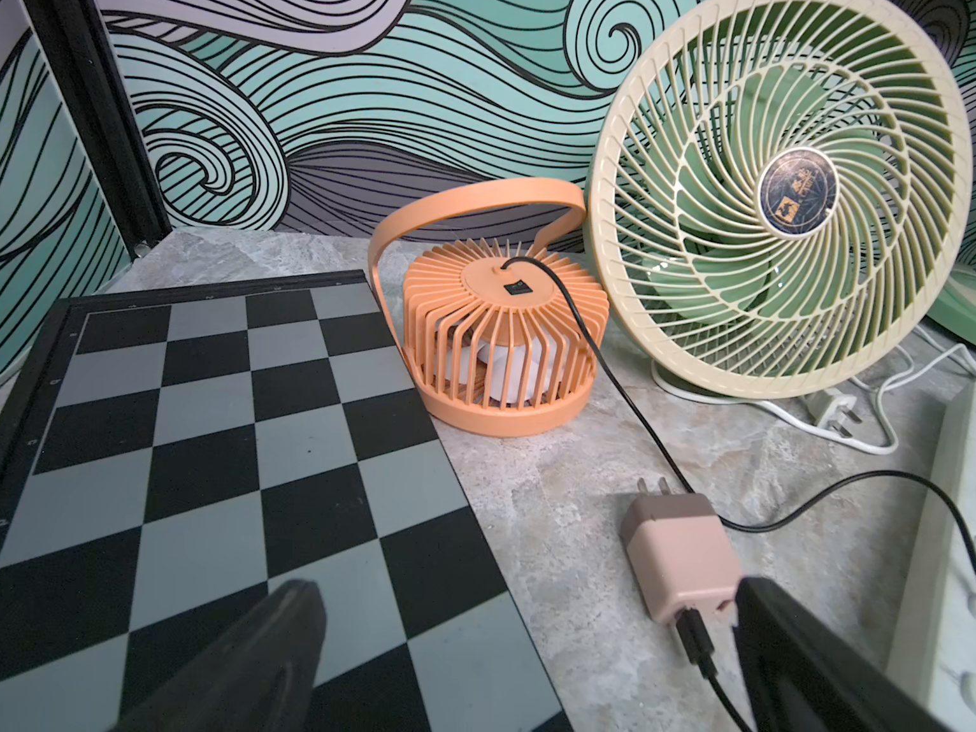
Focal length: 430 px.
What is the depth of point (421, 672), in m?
0.125
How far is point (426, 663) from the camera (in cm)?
12.7
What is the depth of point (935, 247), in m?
0.263
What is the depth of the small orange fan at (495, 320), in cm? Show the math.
True size ~ 12.9 cm
Opposite edges: (464, 186), (523, 435)
Apparent size = sqrt((523 - 464)**2 + (435 - 186)**2) = 256 px
Depth = focal length * true size / apparent size = 430 * 12.9 / 256 = 21.7 cm
